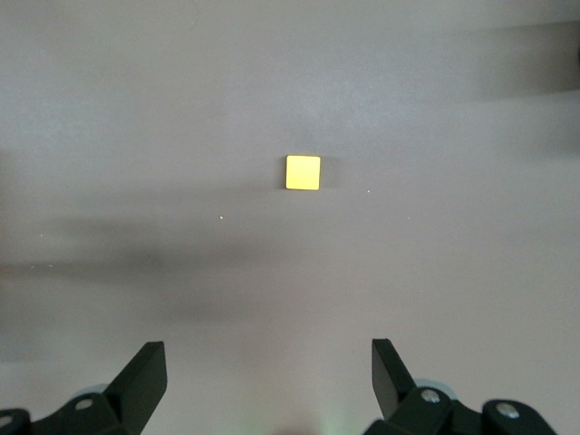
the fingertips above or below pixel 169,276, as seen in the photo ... Below.
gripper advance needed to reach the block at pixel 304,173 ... 37 cm.
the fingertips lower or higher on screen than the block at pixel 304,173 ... Lower.
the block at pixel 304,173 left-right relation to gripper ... Right.
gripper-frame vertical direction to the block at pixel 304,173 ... Up.
